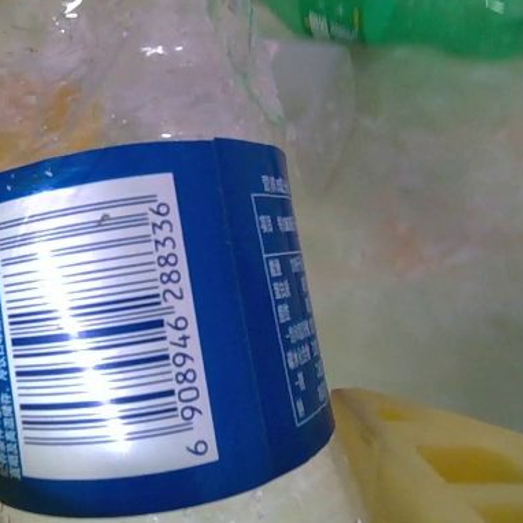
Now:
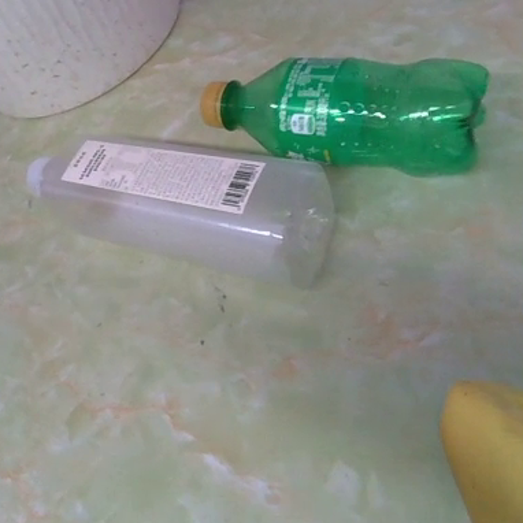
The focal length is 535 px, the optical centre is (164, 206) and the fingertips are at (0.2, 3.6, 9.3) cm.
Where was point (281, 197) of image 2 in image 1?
[296, 84]
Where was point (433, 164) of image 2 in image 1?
[480, 47]
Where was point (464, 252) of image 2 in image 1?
[505, 158]
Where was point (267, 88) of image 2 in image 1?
out of view
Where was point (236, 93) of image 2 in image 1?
out of view
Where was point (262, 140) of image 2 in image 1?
[280, 13]
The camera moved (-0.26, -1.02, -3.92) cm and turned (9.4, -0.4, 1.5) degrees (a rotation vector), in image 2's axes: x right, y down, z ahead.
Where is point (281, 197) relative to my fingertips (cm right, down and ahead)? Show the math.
Match in image 1: (296, 84)
Lens distortion: small
Corrected for the turn = (296, 84) rotated by (-9.4, 0.4, -1.5) degrees = (295, 170)
Parallax in y = 170 - 197 = -27 px
Pixels from centre = 170 - 206 = -36 px
Depth = (focal length · move down - pixels from centre · move ahead) / parallax = (535 · (-1.02) - (-36) · (-3.92)) / (-27) = (-545.7 - 141.12) / (-27) = -686.82 / (-27) = 25.4 cm
Right of the camera = (x - centre x) · depth / focal length = (281 - 164) · 25.4 / 535 = 5.6 cm
Down from the camera = (y - centre y) · depth / focal length = (197 - 206) · 25.4 / 535 = -0.4 cm
Offset = (right, down, depth) - fingertips = (5.6, -0.4, 25.4) - (0.2, 3.6, 9.3) = (5.4, -4.0, 16.1) cm
Would closing now pinch that exact spot? no
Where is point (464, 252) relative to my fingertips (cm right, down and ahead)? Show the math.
Match in image 1: (505, 158)
Lens distortion: small
Corrected for the turn = (505, 158) rotated by (-9.4, 0.4, -1.5) degrees = (509, 237)
Parallax in x = 509 - 464 = 45 px
Pixels from centre = 509 - 164 = 345 px
Depth = (focal length · move right - pixels from centre · move ahead) / parallax = (535 · (-0.26) - 345 · (-3.92)) / 45 = (-139.1 - (-1352.4)) / 45 = 1213.3 / 45 = 27.0 cm
Right of the camera ≈ 15.4 cm
Down from the camera ≈ 2.4 cm
Offset = (right, down, depth) - fingertips = (15.4, 2.4, 27.0) - (0.2, 3.6, 9.3) = (15.2, -1.2, 17.7) cm
Would closing now pinch that exact spot? no
